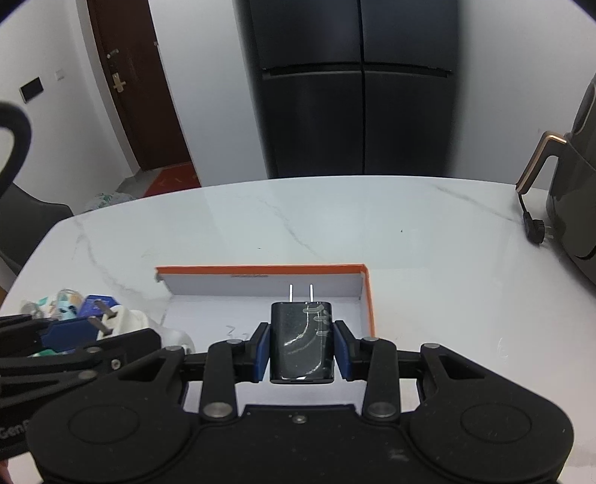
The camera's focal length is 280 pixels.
Please report the distance between the lens and the black charger seen at (x=301, y=342).

5.0 in

Range to pixel (x=468, y=103)?

36.5 in

How far is pixel (x=332, y=77) from me, looking through this camera?

38.4 in

checking depth order, the orange-rimmed box seen at (x=368, y=299) or the white plug seen at (x=125, y=317) nearer the camera?

The white plug

